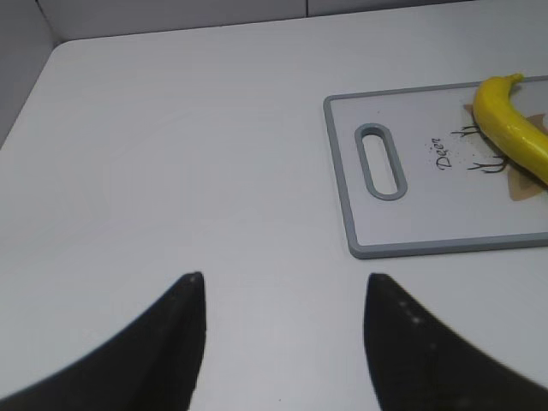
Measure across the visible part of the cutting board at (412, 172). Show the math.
True size ~ 17.6 cm
Endpoints: (336, 179), (512, 163)
Size in pixels = sqrt((512 - 336)**2 + (179 - 163)**2) = 177 px
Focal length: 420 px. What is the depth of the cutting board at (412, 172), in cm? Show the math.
Depth = focal length * true size / size in pixels = 420 * 17.6 / 177 = 41.8 cm
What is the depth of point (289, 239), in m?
0.396
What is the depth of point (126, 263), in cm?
39.3
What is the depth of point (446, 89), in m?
0.507
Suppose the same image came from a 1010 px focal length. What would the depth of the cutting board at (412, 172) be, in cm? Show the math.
Depth = focal length * true size / size in pixels = 1010 * 17.6 / 177 = 100.4 cm
